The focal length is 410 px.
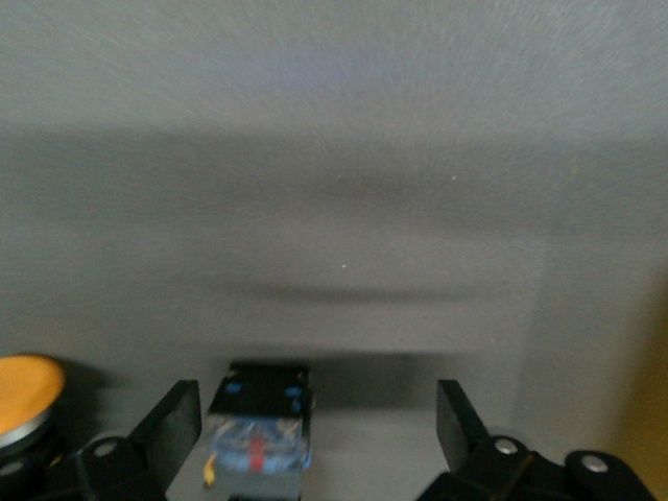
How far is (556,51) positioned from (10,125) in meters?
0.168

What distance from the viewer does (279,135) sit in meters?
0.127

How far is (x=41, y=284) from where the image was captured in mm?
148

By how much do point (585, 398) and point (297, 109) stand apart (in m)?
0.157

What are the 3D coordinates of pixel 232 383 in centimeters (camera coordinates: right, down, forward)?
(-3.9, 5.0, 15.2)

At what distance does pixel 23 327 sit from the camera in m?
0.155

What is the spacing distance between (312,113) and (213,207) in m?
0.045

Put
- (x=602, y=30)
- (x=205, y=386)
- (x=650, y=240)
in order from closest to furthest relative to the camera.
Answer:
(x=602, y=30) < (x=650, y=240) < (x=205, y=386)

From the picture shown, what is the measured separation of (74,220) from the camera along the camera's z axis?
0.454 ft

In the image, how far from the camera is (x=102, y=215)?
0.137m

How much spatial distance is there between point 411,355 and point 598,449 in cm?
9.5

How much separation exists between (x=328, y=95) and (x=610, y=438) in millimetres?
179

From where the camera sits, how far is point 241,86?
12.1 centimetres

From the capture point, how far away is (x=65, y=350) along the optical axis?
0.159 m

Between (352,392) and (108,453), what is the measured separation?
89mm

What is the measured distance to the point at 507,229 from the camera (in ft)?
0.448

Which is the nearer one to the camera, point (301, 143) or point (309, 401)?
point (301, 143)

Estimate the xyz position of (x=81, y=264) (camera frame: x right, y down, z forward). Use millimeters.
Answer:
(-92, 5, 145)

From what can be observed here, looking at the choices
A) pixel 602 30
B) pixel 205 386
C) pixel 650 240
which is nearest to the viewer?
pixel 602 30

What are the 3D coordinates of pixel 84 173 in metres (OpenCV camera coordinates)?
(-0.083, -0.026, 0.132)

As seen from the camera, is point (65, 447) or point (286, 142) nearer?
point (286, 142)

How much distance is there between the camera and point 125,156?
130mm

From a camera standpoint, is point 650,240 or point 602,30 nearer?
point 602,30
